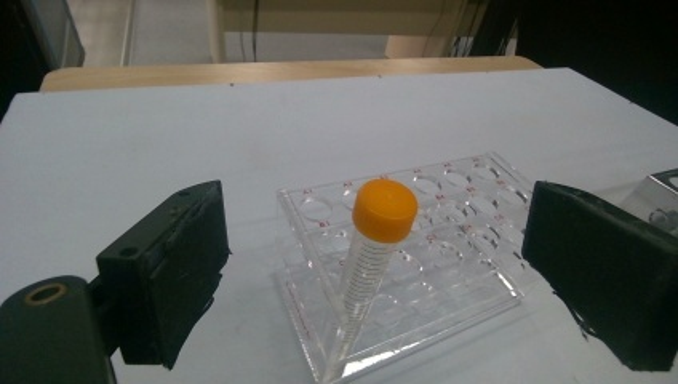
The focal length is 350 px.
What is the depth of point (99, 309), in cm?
6.0
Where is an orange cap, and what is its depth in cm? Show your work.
Position in the image: (384, 208)
Endpoints: (377, 241), (392, 180)
Apparent span = √((392 − 377)² + (241 − 180)²) = 63 px
Actual span ≈ 2.2 cm
Depth = focal length × actual span ÷ apparent span = 350 × 2.2 ÷ 63 = 12.2 cm
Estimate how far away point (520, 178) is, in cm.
22.4
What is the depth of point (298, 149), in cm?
33.1
